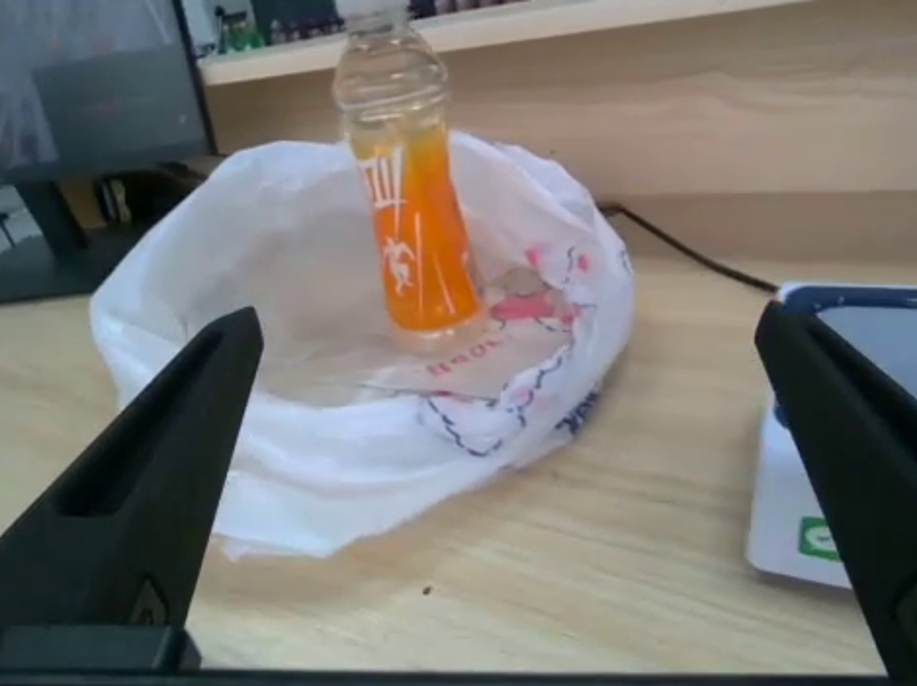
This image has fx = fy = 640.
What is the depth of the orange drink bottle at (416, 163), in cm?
37.7
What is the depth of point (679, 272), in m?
0.46
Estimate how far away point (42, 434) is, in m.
0.43
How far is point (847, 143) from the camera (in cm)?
50.2
